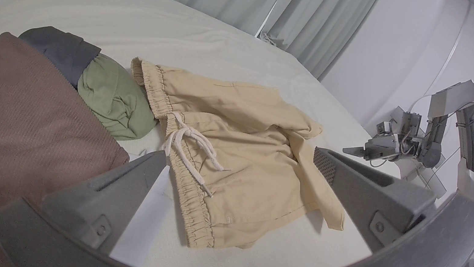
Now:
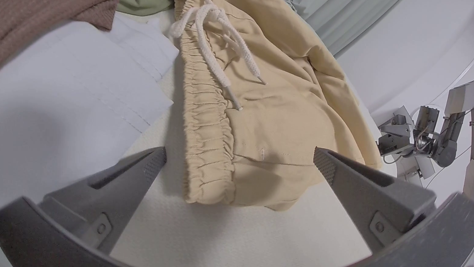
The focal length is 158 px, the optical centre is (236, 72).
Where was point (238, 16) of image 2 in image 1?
[206, 120]
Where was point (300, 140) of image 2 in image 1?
[256, 205]
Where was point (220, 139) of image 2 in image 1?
[202, 216]
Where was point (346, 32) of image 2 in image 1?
[326, 52]
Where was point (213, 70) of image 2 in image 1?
[192, 174]
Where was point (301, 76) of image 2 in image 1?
[268, 144]
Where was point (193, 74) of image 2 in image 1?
[181, 180]
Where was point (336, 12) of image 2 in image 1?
[313, 37]
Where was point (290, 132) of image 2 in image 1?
[248, 202]
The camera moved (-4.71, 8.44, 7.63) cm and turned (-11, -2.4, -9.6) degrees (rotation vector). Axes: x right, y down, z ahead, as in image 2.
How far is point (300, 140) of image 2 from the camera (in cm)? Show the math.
In image 1: (256, 205)
Lens distortion: too large to triangulate
Estimated depth ≈ 12.3 cm
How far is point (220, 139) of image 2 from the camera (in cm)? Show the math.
In image 1: (202, 216)
Lens distortion: too large to triangulate
Estimated depth ≈ 9.1 cm
